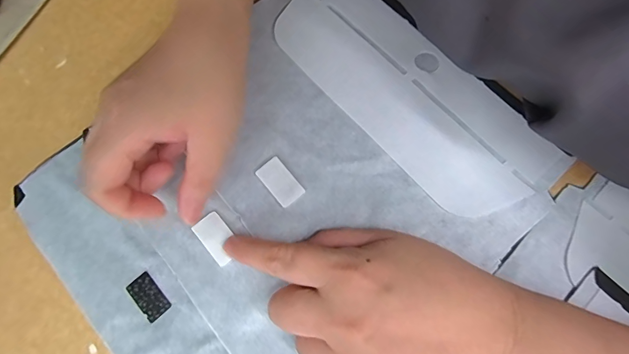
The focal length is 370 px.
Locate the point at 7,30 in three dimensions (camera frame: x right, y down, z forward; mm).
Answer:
(-242, -115, 285)

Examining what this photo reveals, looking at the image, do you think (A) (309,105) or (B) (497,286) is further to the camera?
(A) (309,105)

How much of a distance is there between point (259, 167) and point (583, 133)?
184mm

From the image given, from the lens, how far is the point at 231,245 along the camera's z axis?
0.748 ft

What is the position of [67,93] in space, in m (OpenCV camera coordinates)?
(-0.187, -0.063, 0.276)

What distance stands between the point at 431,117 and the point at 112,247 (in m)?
0.23

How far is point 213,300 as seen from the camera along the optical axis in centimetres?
23.2

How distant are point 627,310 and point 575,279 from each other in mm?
29

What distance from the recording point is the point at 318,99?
26.7 centimetres

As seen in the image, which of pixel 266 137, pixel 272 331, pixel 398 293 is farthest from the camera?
pixel 266 137

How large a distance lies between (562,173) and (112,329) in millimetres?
307

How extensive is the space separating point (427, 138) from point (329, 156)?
68 millimetres

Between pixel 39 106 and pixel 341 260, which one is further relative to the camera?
pixel 39 106

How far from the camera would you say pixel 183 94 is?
194mm

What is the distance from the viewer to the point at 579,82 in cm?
17.1

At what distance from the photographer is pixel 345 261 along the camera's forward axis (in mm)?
192

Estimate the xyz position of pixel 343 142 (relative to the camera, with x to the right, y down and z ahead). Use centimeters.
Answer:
(2.0, -2.4, 25.8)

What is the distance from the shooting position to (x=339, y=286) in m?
0.19

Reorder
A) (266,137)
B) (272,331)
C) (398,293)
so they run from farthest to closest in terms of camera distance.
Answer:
(266,137), (272,331), (398,293)

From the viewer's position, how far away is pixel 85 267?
239 mm

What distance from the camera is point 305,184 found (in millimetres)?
251

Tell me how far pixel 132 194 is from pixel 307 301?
113 millimetres
